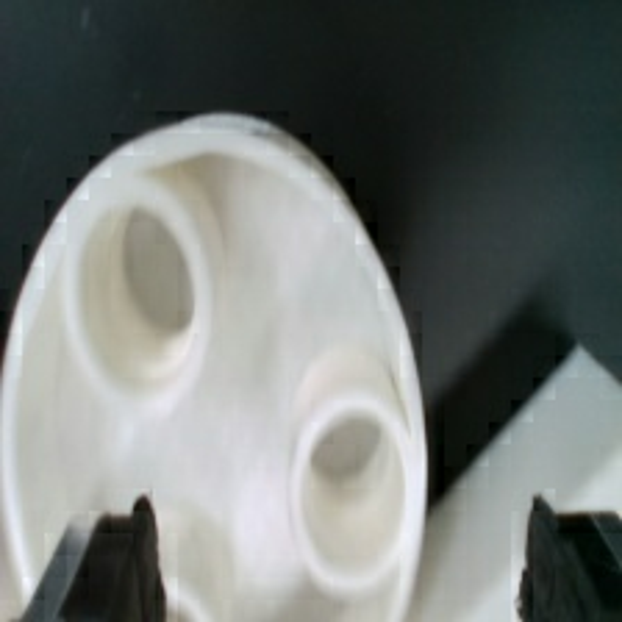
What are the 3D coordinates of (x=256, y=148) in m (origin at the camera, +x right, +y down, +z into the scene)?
(-0.014, -0.022, 0.107)

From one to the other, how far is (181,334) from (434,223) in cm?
7.7

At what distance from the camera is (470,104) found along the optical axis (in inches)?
4.97

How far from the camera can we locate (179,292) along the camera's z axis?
128mm

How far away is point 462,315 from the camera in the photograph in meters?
0.138

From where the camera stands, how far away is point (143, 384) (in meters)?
0.119

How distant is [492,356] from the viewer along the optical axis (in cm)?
14.0

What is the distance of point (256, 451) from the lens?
0.439 feet

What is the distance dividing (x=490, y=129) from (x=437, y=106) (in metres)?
0.016

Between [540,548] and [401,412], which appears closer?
[540,548]

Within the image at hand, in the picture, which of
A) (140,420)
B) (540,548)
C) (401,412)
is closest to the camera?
(540,548)

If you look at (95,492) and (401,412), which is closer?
(401,412)

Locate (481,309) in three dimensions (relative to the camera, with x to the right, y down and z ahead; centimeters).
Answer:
(5.2, 0.1, 13.8)

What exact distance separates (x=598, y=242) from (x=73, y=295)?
5.84 inches

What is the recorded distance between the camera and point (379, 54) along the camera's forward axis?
0.402 ft

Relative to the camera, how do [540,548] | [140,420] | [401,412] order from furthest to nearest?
1. [140,420]
2. [401,412]
3. [540,548]

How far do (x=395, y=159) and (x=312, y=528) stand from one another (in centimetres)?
6.4

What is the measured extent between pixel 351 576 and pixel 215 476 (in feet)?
0.146

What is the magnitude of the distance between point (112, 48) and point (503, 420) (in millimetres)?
133

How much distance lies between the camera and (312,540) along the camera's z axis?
12.1cm

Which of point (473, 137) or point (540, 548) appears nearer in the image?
point (540, 548)

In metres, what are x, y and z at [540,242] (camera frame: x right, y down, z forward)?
(0.069, -0.011, 0.135)

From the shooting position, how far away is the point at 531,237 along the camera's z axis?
0.440 ft
